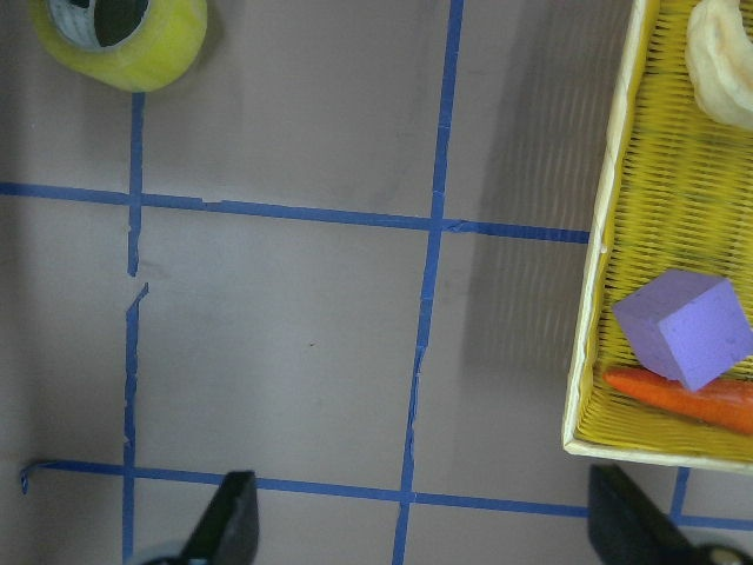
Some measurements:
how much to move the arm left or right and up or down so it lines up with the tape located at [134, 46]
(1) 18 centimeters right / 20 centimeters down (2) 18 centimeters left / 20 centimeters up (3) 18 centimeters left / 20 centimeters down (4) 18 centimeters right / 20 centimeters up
(2)
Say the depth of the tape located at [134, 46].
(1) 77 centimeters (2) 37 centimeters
(2)
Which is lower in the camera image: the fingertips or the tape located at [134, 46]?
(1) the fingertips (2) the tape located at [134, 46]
(1)
